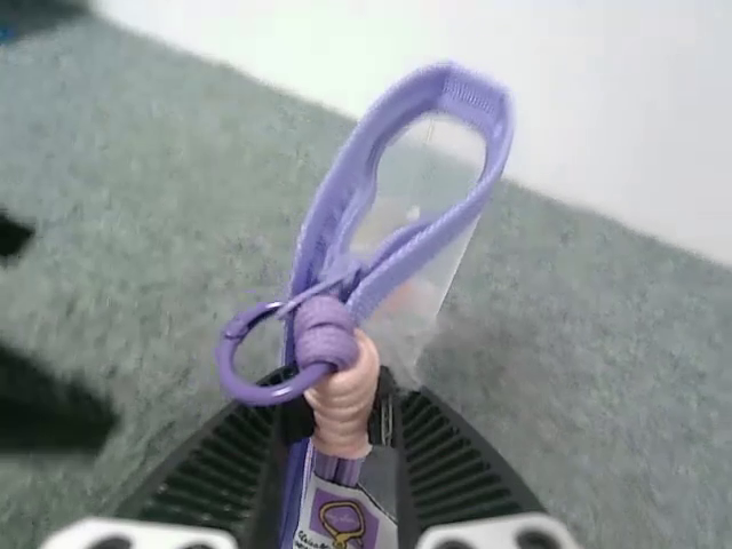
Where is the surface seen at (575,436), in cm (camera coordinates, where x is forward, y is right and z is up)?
(34.7, 13.3, -10.8)

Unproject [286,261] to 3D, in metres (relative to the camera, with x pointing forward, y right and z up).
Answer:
(0.397, -0.070, 0.011)

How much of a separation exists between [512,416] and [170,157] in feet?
1.144

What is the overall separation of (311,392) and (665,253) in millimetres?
487

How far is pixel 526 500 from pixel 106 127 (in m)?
0.486

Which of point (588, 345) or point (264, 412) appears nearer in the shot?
point (264, 412)

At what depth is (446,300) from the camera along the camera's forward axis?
0.403m

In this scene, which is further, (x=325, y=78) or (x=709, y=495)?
(x=325, y=78)

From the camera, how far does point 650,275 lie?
1.554 feet

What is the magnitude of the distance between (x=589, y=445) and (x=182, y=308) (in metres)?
0.288

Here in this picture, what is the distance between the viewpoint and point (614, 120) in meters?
0.457

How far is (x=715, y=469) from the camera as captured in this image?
35.0 centimetres

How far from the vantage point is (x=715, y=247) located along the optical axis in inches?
19.77

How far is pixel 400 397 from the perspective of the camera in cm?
11.6

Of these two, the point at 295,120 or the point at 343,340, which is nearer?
the point at 343,340

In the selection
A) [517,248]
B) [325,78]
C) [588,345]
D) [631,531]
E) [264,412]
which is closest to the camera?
[264,412]

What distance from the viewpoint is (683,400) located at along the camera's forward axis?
1.264 ft

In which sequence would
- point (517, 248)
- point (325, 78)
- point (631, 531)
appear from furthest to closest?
point (325, 78), point (517, 248), point (631, 531)

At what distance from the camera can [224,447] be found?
9.4 centimetres

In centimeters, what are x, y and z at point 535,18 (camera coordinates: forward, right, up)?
(42.4, 13.0, 21.0)

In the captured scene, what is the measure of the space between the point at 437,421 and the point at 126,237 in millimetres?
343

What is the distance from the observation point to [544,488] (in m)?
0.318

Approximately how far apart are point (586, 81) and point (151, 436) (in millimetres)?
427
